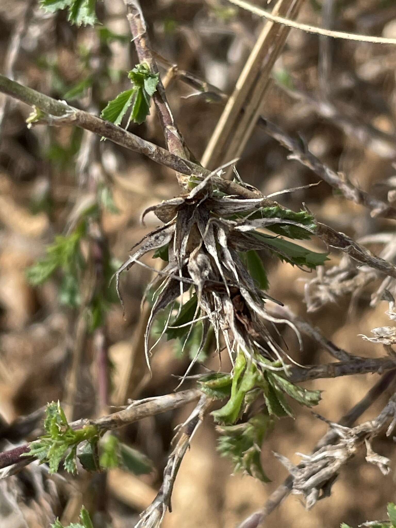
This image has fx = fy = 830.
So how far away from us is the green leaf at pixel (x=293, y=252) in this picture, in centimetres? approximately 12.1 centimetres
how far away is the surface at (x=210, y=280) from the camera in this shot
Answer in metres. approximately 0.108 metres
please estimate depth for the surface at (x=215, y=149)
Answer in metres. approximately 0.151 metres
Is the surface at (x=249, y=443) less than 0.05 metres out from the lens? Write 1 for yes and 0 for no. 0
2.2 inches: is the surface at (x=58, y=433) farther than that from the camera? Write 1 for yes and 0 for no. 1
